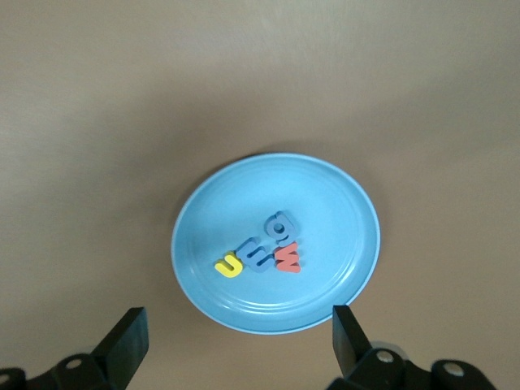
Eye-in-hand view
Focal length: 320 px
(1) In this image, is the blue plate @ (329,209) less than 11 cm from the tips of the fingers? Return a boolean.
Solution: False
